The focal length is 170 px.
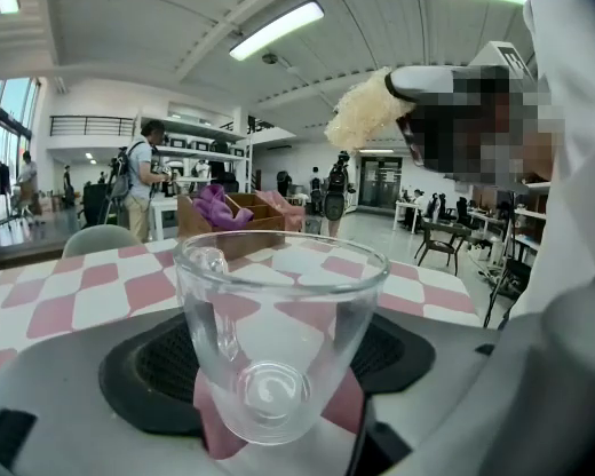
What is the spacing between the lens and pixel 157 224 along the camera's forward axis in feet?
4.10

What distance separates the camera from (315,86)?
243.3 centimetres

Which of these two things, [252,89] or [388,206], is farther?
[388,206]

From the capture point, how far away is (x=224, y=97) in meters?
2.57

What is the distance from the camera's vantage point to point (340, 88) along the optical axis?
92.03 inches

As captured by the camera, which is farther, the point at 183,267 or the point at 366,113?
the point at 366,113

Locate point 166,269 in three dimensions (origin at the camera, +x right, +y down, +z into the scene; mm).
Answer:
(-217, 58, 241)

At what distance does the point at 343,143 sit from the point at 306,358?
0.15m

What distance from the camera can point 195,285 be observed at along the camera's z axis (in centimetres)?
8.0

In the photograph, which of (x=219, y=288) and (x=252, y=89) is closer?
(x=219, y=288)

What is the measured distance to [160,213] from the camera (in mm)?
1245

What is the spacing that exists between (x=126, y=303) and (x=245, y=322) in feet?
0.64

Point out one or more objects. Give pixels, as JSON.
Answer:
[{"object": "clear glass cup", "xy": [276, 330]}]

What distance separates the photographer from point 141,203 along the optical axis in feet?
3.91

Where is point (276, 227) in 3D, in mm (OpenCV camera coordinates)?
(-47, -24, 381)

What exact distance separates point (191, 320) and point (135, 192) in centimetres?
180.4

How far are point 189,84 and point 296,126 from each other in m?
3.17

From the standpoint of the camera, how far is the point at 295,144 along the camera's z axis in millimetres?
5368
